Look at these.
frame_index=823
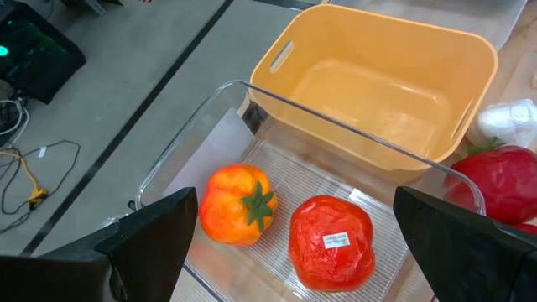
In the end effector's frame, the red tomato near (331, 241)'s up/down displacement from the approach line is 0.084 meters down.
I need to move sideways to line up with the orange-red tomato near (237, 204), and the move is 0.041 meters left.
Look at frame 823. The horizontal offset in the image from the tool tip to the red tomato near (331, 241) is 0.038 meters right.
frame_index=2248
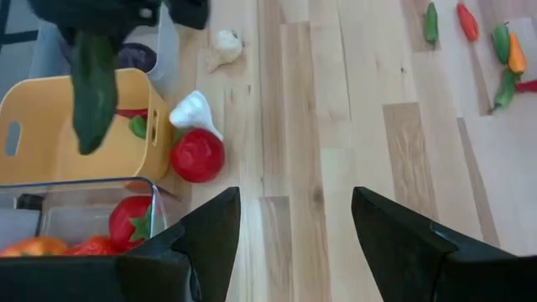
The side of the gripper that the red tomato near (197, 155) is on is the left.
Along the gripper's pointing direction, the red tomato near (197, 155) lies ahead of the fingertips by 0.200 meters.
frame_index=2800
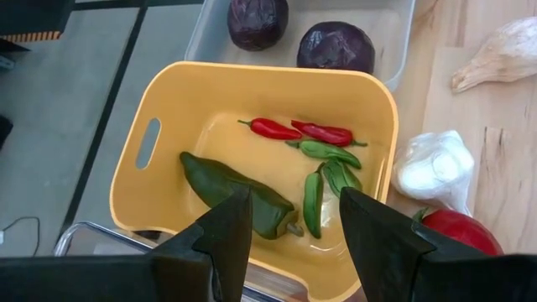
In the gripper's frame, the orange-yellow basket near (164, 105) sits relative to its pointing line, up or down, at 0.011 meters up.
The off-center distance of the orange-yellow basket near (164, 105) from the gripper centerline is 0.109 meters left.
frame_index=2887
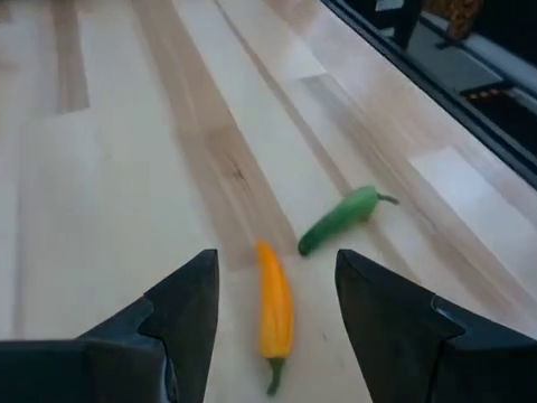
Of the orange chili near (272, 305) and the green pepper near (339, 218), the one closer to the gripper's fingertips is the orange chili.
